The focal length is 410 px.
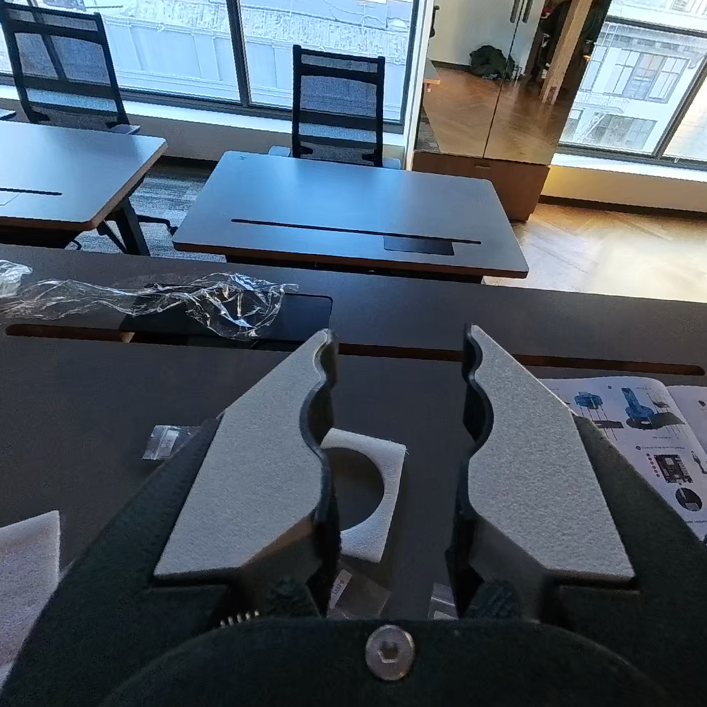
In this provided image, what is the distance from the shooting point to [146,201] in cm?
289.9

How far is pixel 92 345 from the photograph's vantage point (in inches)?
20.61

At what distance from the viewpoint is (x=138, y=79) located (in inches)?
126.37

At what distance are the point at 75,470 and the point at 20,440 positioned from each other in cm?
7.0

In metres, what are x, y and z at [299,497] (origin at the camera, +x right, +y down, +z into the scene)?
(-0.009, 0.027, 0.075)

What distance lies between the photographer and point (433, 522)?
0.38m

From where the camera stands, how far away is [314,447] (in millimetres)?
92

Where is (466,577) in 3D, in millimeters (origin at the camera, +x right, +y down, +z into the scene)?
(102, 198, 339)

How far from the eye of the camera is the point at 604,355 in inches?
21.34

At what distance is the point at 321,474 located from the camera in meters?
0.08

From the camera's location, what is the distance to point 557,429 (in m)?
0.08

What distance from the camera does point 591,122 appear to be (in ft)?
10.23

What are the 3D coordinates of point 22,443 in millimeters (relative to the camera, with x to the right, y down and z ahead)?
(-308, 89, 431)
